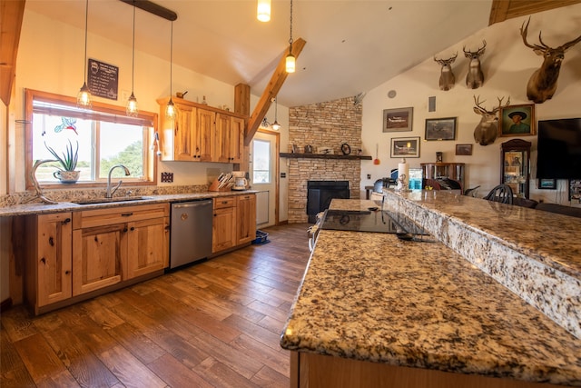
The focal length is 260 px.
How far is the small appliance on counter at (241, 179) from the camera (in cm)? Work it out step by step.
Endpoints: (239, 170), (239, 190)
Physical size ≈ 31.2 cm
Size in the image = 190 - 170 = 20 px
Distance = focal length * physical size / size in the image = 260 * 31.2 / 20 = 405.6 cm
